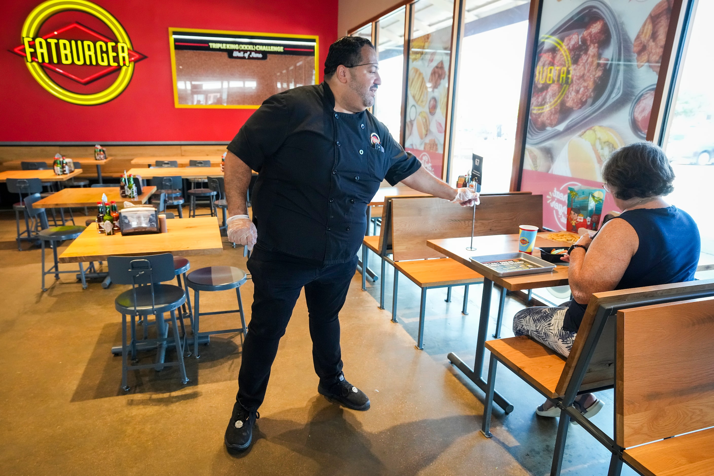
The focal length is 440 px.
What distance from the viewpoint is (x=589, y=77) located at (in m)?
3.09

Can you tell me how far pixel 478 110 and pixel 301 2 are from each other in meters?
5.36

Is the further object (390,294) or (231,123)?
(231,123)

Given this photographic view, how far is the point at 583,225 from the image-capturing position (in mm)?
2621

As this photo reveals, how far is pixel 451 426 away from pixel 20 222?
6989mm

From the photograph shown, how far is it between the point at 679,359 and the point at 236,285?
2.24 m

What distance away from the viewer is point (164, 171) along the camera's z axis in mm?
6012

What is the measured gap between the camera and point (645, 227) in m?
1.63

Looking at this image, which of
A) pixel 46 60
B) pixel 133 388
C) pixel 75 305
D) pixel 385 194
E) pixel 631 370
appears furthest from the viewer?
pixel 46 60

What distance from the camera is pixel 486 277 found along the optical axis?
234cm

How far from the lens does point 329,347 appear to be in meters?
2.30

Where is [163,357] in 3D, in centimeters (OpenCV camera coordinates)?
(-123, 76, 280)

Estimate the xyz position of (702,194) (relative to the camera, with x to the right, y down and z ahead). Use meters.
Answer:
(2.05, -0.26, 2.60)

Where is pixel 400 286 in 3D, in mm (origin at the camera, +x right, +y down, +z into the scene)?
(427, 472, 4266)

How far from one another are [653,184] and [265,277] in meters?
1.61

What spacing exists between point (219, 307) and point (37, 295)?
5.52 ft

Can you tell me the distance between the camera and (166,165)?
6.91m

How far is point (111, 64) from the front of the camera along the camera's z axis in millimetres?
7543

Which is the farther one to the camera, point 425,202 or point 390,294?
point 390,294

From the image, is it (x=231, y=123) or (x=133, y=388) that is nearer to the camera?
(x=133, y=388)

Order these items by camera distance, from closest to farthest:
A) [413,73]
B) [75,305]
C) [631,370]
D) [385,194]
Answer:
[631,370]
[75,305]
[385,194]
[413,73]

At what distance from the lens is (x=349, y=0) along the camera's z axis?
7.76 m

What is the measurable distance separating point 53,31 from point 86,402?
288 inches
